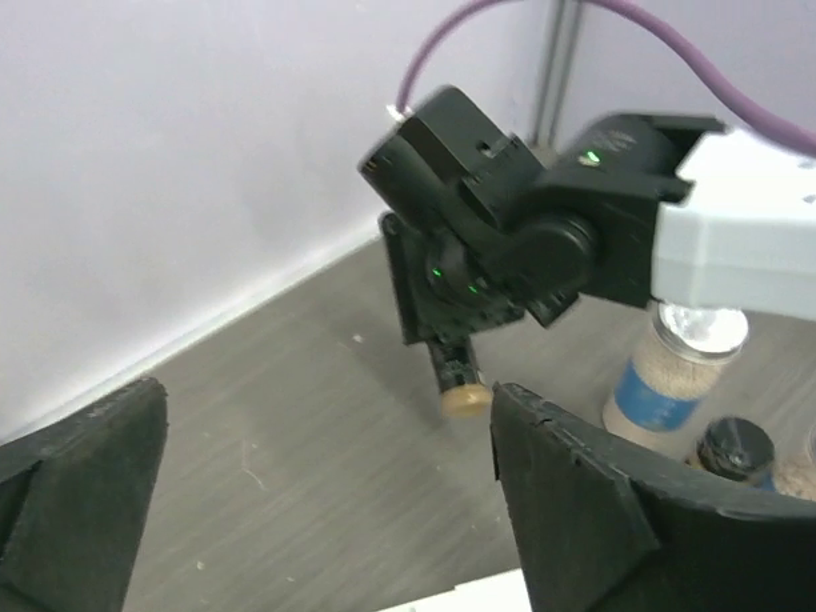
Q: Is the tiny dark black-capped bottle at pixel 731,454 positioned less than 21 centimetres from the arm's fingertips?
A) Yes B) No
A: B
